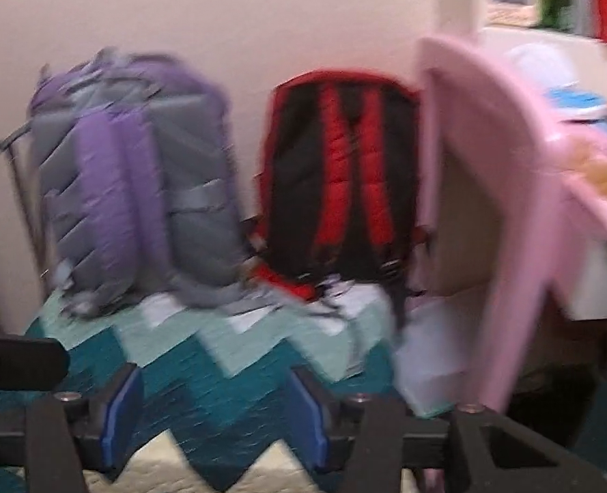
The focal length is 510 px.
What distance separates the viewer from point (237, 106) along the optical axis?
84.6 centimetres

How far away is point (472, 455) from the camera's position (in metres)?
0.07

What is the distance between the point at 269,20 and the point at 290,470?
67.3 centimetres

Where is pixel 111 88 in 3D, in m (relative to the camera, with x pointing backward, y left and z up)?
(-0.634, 0.255, 0.218)

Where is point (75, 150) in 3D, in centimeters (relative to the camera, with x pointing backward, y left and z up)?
(-65.6, 31.7, 13.8)

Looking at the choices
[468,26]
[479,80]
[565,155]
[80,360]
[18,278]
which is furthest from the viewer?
[18,278]

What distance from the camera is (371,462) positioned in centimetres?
7.3

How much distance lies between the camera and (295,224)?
0.83m

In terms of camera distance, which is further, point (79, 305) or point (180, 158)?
point (79, 305)

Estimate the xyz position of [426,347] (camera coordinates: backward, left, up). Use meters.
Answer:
(-0.870, -0.220, -0.174)

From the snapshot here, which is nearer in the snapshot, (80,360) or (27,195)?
(80,360)

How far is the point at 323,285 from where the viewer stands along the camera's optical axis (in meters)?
0.84

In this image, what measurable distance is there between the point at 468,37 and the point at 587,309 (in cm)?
42.4

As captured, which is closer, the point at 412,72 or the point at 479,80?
the point at 479,80

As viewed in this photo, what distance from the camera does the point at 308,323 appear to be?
0.80 metres

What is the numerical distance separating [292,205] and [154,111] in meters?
0.28

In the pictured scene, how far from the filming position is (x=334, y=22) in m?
0.78

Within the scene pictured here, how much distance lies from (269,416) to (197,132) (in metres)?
0.40

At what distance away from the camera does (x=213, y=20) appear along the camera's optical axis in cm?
77.9

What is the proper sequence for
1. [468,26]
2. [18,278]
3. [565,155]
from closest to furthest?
[565,155] → [468,26] → [18,278]

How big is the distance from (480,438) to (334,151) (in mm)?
744

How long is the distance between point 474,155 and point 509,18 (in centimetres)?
19.4

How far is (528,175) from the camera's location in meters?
0.40
